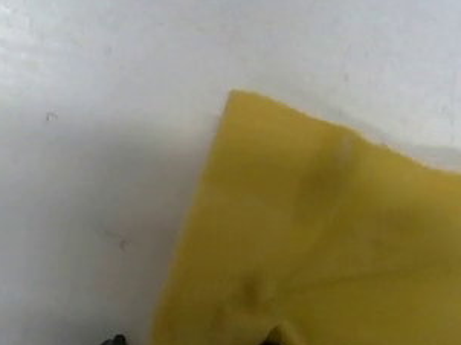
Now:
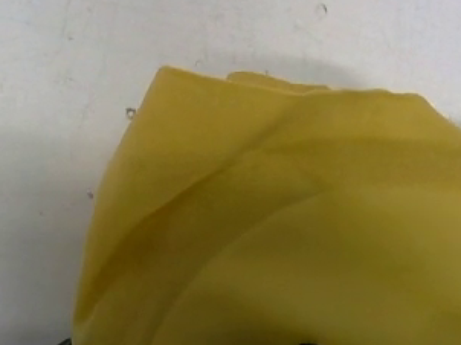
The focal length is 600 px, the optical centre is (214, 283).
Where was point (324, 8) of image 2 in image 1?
out of view
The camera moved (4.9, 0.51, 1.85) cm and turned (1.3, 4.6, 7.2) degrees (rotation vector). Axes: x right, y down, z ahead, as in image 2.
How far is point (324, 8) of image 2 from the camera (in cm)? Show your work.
Same point in image 1: out of view, so can't triangulate
Depth by eye ~ 16.8 cm
